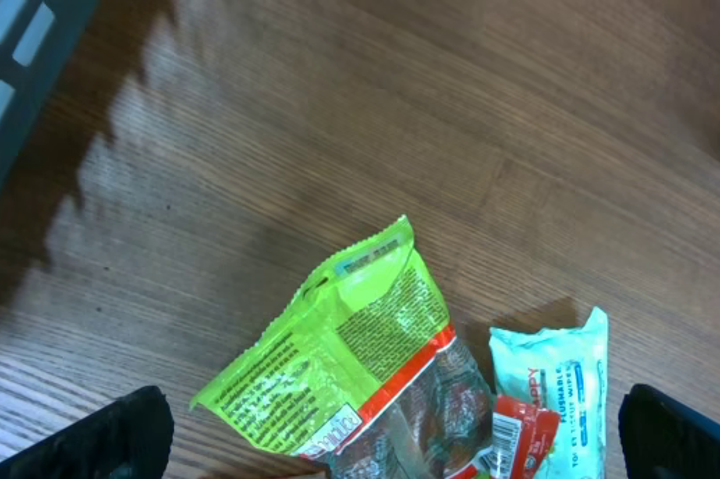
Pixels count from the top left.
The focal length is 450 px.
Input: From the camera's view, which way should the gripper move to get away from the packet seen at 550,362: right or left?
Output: left
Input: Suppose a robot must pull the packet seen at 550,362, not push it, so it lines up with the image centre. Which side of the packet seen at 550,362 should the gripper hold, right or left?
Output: left
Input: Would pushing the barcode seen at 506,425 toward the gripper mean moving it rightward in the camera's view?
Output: no
